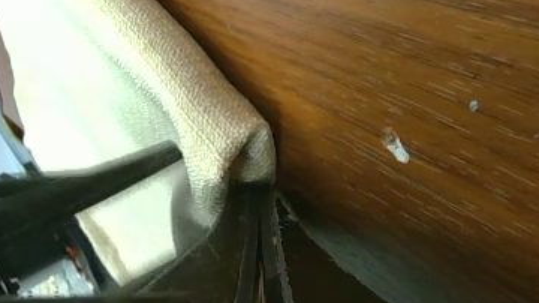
### Please find the distance between the cloth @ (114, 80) and the gripper's fingertips. [millimeters]
70 mm

